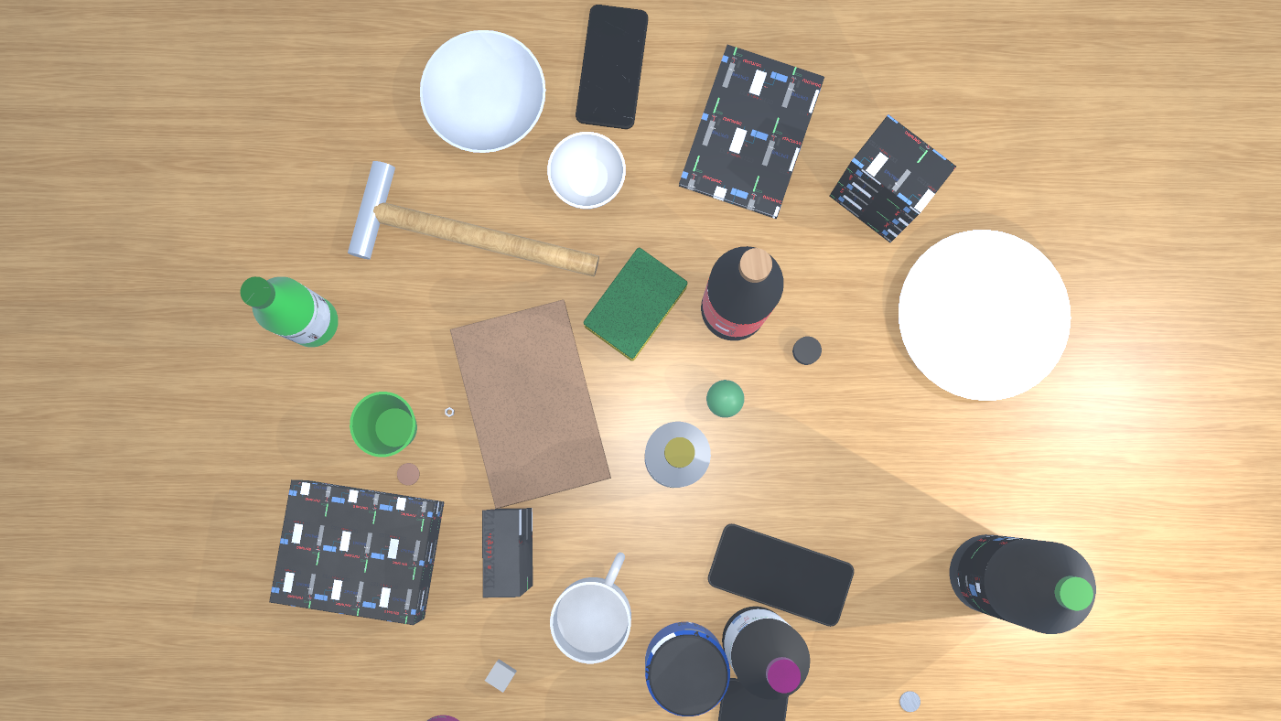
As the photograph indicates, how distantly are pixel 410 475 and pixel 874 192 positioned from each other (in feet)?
1.987

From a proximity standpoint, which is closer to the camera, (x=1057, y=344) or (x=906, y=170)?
(x=906, y=170)

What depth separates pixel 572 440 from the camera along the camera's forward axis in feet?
4.982

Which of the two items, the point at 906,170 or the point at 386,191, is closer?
the point at 906,170

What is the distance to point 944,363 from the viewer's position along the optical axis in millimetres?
1542

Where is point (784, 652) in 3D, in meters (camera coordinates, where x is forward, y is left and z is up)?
(1.280, -0.137, -0.277)

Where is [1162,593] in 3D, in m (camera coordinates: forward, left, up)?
(1.526, -0.590, -0.263)

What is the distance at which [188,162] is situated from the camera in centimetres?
157.5

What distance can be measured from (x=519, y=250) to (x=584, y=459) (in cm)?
25.0

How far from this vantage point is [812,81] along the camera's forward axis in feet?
5.151

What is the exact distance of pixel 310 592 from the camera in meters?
1.449

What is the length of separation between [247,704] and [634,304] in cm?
62.4

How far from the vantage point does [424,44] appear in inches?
62.54

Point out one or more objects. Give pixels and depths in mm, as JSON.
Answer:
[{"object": "ball", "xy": [725, 398], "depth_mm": 1505}, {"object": "box", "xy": [530, 403], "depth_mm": 1523}]

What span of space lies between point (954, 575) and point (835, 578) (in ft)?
0.430

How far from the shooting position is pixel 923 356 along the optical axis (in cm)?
153.7

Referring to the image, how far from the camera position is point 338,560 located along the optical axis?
1452 mm

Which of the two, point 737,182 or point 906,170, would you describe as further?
point 737,182
